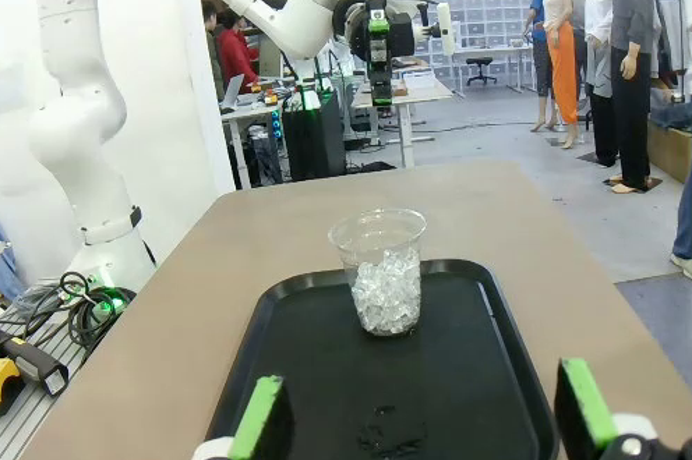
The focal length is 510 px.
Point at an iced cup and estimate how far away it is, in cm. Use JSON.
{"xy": [391, 268], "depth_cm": 42.7}
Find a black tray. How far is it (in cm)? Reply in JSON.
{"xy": [431, 420], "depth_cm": 35.4}
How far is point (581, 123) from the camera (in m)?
4.38
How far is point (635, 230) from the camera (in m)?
2.52
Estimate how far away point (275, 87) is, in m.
3.48
